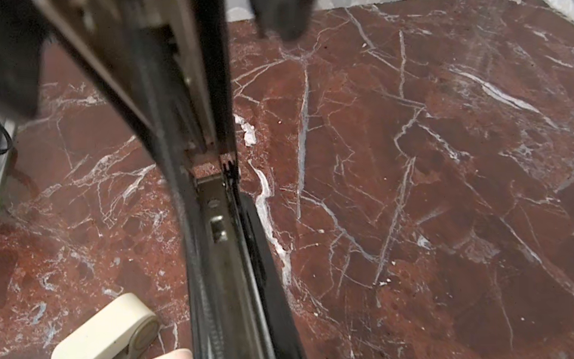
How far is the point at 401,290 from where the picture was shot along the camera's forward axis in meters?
0.31

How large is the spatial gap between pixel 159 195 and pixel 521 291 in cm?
28.8

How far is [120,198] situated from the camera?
1.117ft

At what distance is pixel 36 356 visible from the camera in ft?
0.82

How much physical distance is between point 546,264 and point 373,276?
132 mm

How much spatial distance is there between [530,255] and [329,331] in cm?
17.1

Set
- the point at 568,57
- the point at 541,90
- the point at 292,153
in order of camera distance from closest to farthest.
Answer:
the point at 292,153 → the point at 541,90 → the point at 568,57

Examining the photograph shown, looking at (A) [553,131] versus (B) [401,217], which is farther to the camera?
(A) [553,131]

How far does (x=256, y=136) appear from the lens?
40.5cm

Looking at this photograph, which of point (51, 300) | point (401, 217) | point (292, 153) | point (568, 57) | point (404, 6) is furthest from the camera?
point (404, 6)

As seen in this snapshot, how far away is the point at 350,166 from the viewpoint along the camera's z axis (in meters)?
0.39

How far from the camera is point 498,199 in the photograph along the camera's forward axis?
374 millimetres

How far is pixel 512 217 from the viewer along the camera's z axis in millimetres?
363

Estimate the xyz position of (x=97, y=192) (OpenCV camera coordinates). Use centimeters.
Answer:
(-17.2, 1.1, 34.2)

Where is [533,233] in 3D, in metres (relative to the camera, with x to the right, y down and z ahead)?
(0.192, 0.040, 0.353)

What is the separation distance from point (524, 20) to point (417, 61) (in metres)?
0.19

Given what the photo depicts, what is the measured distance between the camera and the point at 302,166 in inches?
15.03

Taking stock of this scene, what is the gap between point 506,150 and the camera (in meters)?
0.42

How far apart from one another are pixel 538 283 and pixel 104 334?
0.30 metres

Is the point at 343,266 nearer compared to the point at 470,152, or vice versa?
the point at 343,266

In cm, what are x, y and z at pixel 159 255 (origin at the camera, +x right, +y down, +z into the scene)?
(-10.2, 5.6, 30.7)

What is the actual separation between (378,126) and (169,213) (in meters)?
0.23

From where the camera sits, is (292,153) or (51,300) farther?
(292,153)
